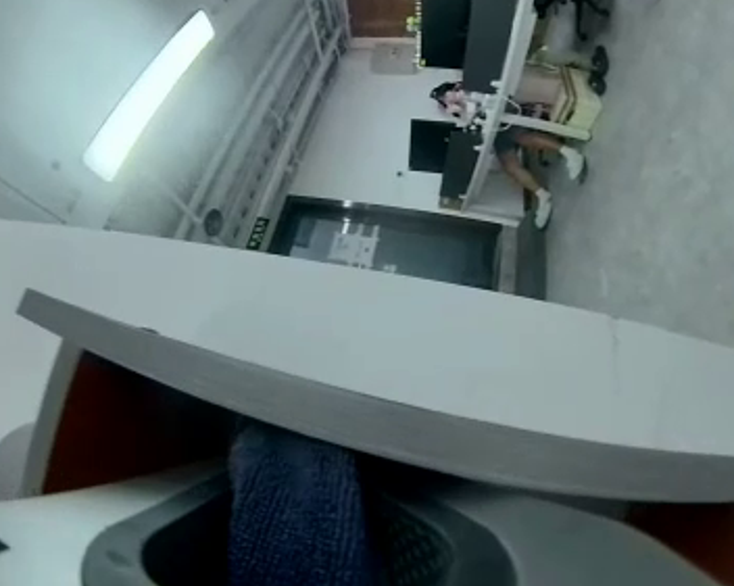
Input: How much distance separates the camera from the dark blue cloth? (Use 'can't see it' if it's out of view.)
Output: Around 0.06 meters
Input: How far apart are point (267, 149) and point (380, 149) in real space, point to point?
Output: Around 1.33 meters
